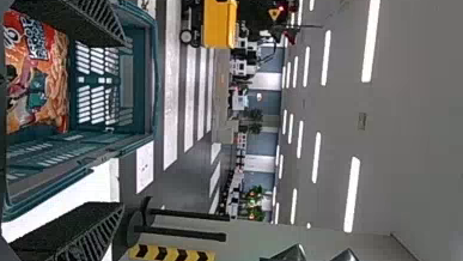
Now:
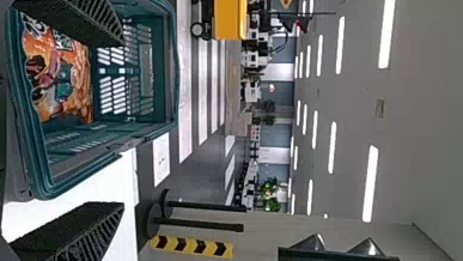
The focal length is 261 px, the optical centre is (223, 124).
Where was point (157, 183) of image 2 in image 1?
[139, 190]
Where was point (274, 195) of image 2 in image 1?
[259, 204]
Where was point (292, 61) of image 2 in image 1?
[280, 71]
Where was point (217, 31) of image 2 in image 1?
[206, 39]
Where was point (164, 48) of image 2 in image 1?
[145, 59]
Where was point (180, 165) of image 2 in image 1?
[163, 172]
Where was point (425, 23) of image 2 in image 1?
[405, 41]
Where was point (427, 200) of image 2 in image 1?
[405, 212]
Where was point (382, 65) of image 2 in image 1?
[365, 79]
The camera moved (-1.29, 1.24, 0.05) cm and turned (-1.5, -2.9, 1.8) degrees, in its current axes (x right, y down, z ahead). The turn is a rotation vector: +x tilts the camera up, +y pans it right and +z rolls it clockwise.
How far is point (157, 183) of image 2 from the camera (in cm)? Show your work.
In image 1: (139, 190)
Lens distortion: small
Without the rotation = (139, 190) rotated by (1.5, 2.9, -1.8) degrees = (156, 184)
Disparity in x = 156 − 157 = -1 px, too small to triangulate
Estimated depth ≈ 260.1 cm
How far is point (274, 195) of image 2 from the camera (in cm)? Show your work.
In image 1: (259, 204)
Lens distortion: small
Without the rotation = (259, 204) rotated by (1.5, 2.9, -1.8) degrees = (275, 196)
Disparity in x = 275 − 274 = 1 px, too small to triangulate
Estimated depth ≈ 1063.0 cm
